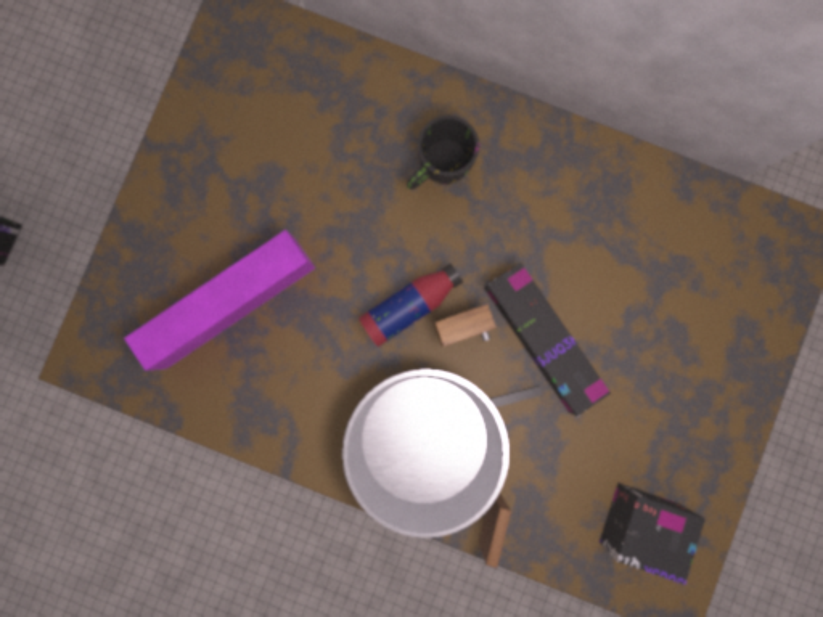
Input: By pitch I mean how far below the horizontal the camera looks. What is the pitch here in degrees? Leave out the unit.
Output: 86
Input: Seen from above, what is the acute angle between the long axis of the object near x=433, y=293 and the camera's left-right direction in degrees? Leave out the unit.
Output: 34
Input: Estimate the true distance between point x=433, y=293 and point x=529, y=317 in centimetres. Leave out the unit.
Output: 12.4
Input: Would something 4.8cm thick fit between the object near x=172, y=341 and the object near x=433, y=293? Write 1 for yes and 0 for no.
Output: 1
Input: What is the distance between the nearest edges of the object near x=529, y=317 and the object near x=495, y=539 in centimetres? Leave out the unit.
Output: 13.7
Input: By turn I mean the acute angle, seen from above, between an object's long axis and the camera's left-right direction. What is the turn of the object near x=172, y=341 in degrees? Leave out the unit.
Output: 34
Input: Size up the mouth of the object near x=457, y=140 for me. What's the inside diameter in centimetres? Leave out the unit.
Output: 6.8
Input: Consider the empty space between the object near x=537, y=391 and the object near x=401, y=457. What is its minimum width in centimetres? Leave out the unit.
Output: 1.3
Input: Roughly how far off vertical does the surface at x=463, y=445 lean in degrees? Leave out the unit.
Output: 90
